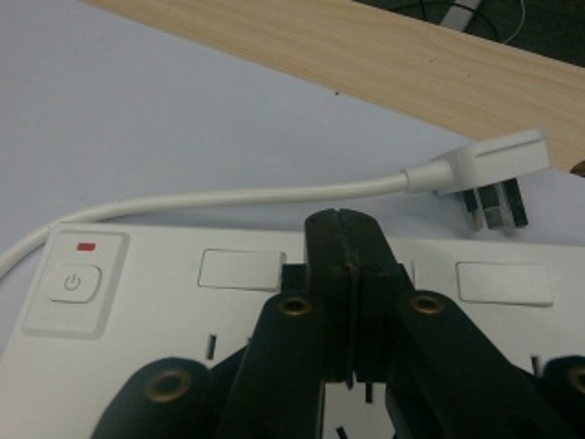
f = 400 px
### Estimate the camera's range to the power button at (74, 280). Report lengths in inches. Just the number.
6

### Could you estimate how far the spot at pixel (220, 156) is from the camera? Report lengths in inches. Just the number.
8

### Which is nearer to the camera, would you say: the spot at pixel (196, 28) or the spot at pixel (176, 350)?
spot at pixel (176, 350)

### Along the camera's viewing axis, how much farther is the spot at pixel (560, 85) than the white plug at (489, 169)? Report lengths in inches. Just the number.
3

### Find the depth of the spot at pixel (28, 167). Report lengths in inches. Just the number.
8

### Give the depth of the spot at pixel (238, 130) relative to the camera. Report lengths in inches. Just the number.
8

